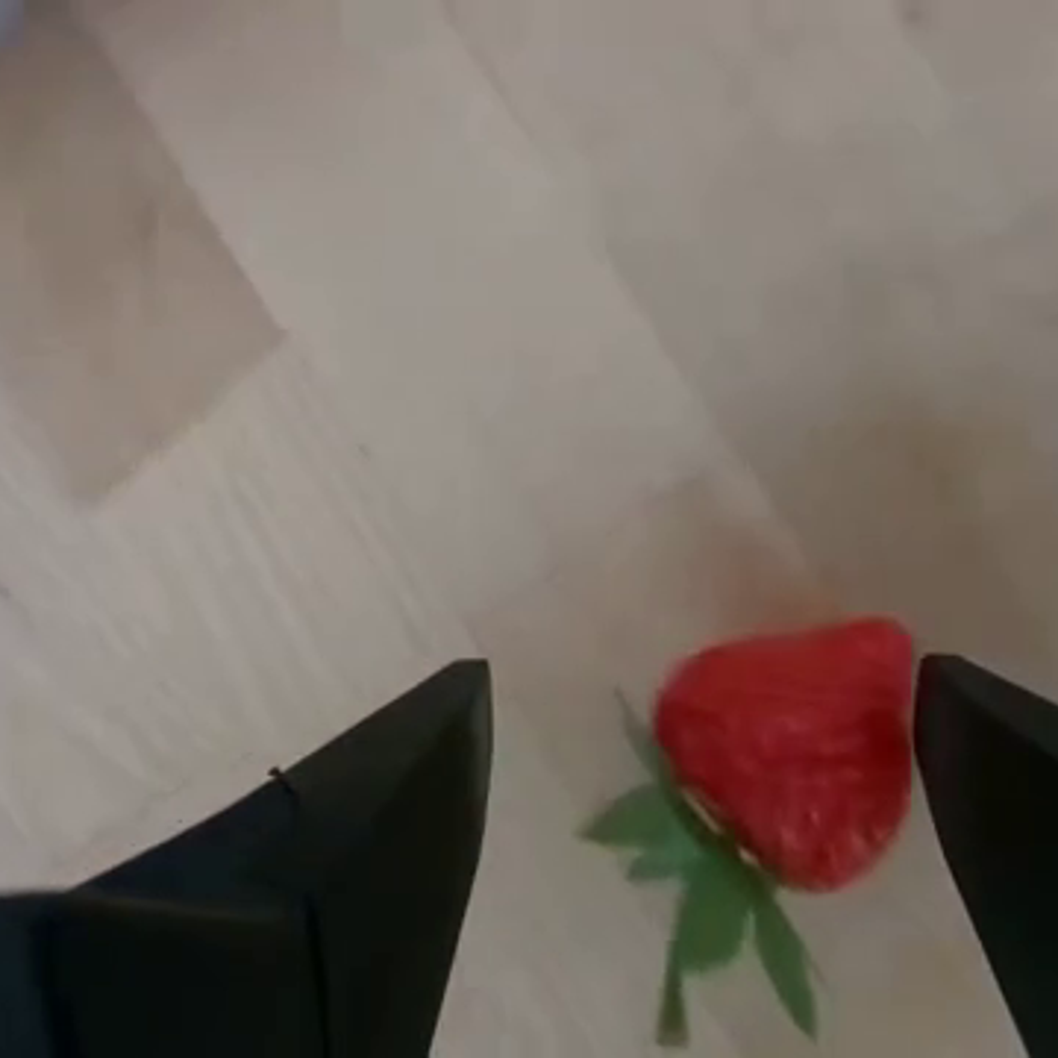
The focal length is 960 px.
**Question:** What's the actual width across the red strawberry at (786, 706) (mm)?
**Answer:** 26 mm

